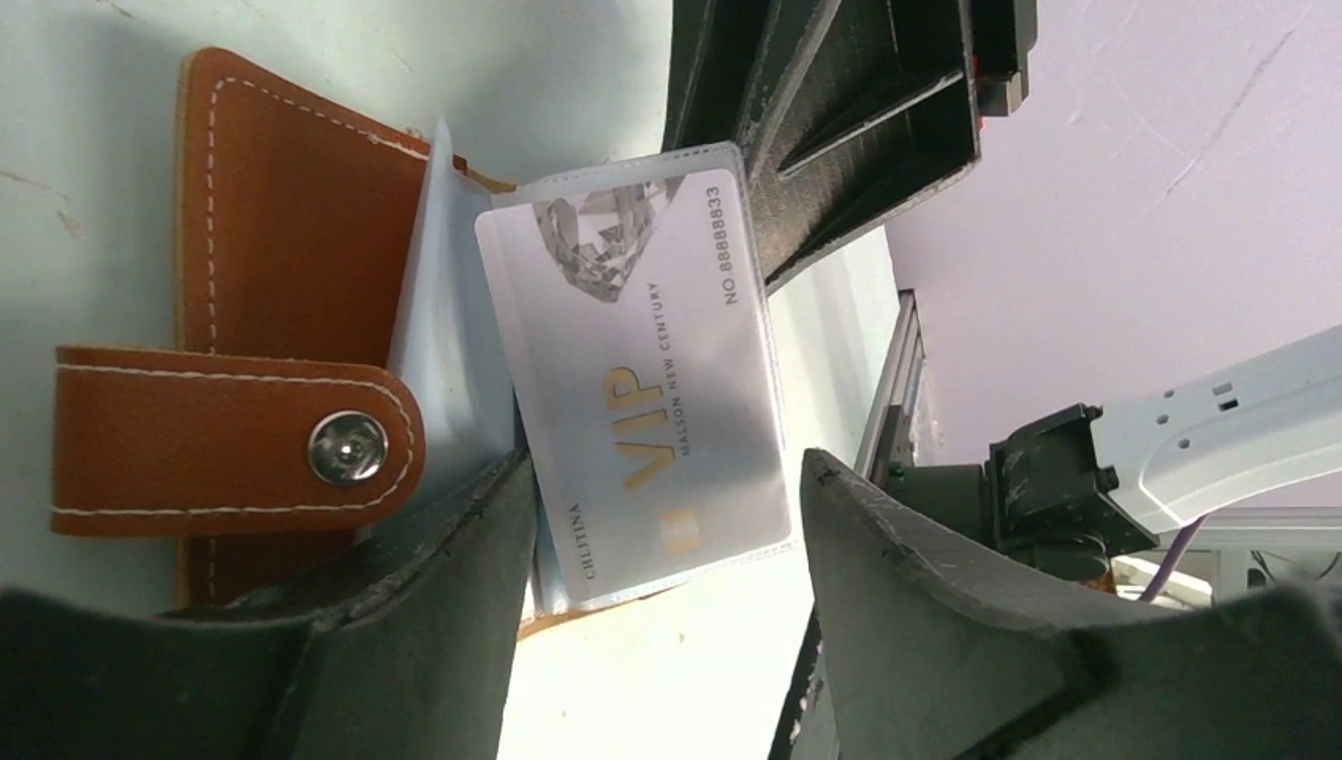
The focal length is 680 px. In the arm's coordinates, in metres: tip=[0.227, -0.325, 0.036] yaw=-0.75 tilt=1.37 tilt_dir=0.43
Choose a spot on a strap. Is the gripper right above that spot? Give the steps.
Strap: pixel (198, 434)
Going straight down, the gripper lands at: (667, 463)
Error right in the picture ≈ -0.087 m
Error up in the picture ≈ -0.006 m (measured parallel to the ground, though from here the point appears above the landing spot)
Picture right, in the arm's axes = (cos(yaw), sin(yaw)) = (cos(-0.75), sin(-0.75)) = (0.732, -0.682)
Picture up, in the arm's axes = (-sin(yaw), cos(yaw)) = (0.682, 0.732)
Move = error right × picture right + error up × picture up = -0.087 × (0.732, -0.682) + (-0.006) × (0.682, 0.732) = (-0.068, 0.055) m
Target = tip + move = (0.227, -0.325) + (-0.068, 0.055) = (0.159, -0.270) m
Distance to move = √((-0.068)² + 0.055²) = 0.087 m
Lined up (within 0.02 m)? 0.087 ≥ 0.02, so no
